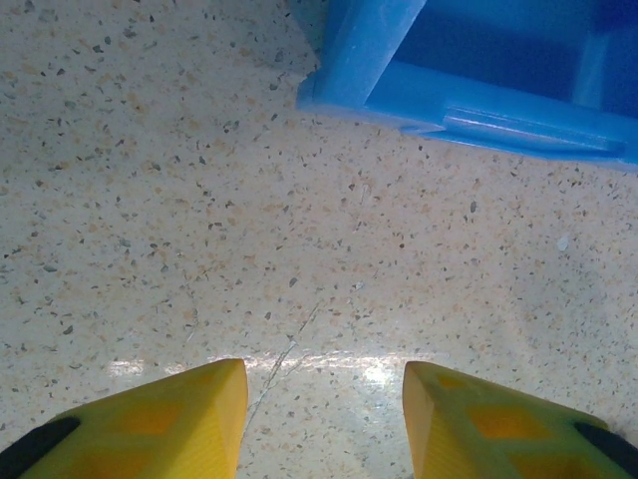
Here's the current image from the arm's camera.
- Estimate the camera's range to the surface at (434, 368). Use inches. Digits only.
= 3.3
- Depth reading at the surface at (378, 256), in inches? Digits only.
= 7.1
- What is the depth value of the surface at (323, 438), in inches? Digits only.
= 7.7
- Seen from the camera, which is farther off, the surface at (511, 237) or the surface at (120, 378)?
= surface at (511, 237)
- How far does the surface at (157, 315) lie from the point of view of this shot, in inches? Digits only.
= 6.3
